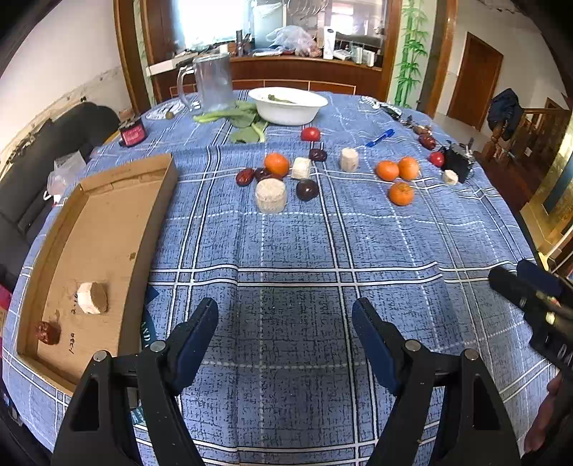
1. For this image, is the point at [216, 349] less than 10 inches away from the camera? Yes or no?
Yes
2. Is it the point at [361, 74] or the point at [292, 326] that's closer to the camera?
point at [292, 326]
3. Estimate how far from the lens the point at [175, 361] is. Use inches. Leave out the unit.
2.5
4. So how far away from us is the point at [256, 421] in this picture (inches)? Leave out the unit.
4.7
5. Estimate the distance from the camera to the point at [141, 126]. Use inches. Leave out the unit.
14.3
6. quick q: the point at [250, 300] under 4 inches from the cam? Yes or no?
No
